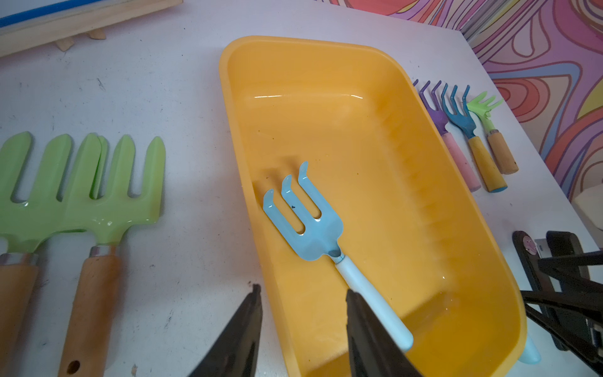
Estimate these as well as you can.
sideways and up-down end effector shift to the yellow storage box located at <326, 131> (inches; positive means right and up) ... +1.3, +0.7
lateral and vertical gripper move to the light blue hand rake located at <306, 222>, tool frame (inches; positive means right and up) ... +0.2, -2.1
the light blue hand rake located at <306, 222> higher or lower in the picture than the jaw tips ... higher
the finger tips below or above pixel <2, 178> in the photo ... below
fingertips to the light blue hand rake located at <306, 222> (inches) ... 5.6
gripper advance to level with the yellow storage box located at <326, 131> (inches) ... 9.3
